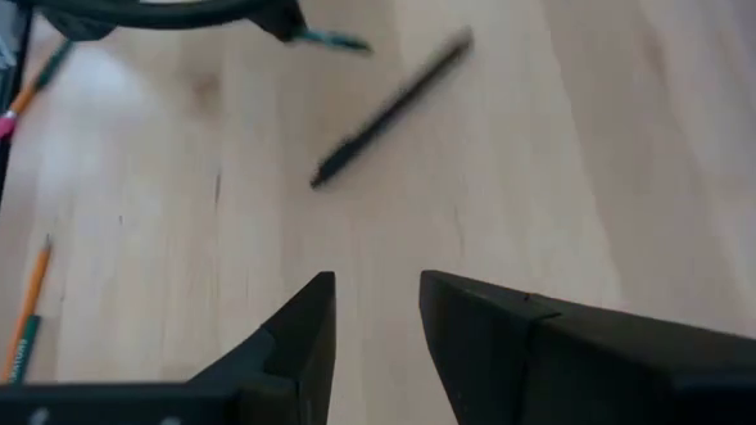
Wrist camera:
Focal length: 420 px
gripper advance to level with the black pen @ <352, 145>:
17.6 cm.
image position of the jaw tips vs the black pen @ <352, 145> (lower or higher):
Lower.
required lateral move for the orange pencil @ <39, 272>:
Left.
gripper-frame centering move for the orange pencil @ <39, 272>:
Left by 26.1 cm and down by 10.5 cm.
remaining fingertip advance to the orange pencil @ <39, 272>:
20.5 cm.
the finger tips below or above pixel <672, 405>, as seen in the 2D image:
Above.
